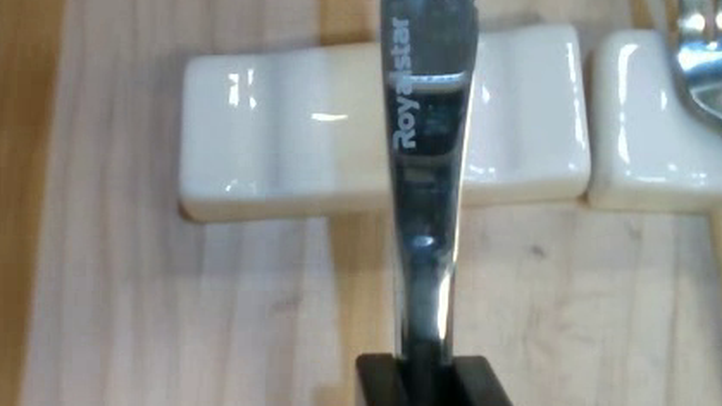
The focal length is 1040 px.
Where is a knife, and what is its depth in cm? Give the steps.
Position in the image: (431, 19)
Opposite edges: (388, 132), (466, 132)
Apparent size = 466 - 388 = 78 px
Actual size ≈ 1.2 cm
Depth = focal length × actual size / apparent size = 1040 × 1.2 / 78 = 16.0 cm
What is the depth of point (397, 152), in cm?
16.7
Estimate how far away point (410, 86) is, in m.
0.161
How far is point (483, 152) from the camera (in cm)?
26.1
